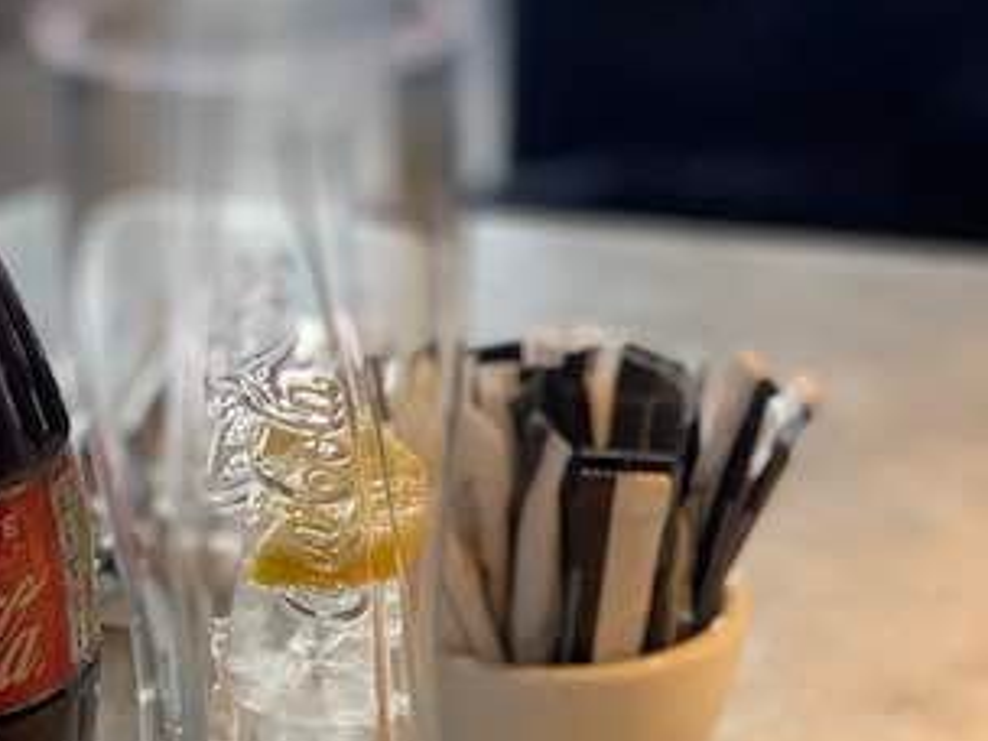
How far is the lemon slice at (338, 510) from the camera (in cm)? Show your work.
Edges: (255, 541), (425, 539)
Actual size ≈ 3.7 cm
Size in pixels = sqrt((425 - 255)^2 + (541 - 539)^2) = 170 px
Focal length ≈ 2660 px
Depth = focal length * actual size / size in pixels = 2660 * 3.7 / 170 = 57.9 cm
